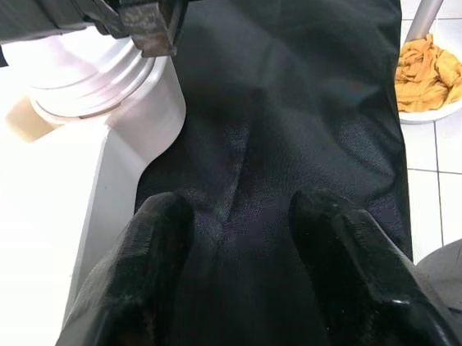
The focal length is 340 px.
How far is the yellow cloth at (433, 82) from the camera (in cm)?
90.5
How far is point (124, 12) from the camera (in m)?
0.08
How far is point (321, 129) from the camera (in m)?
0.14
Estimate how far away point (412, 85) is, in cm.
88.4
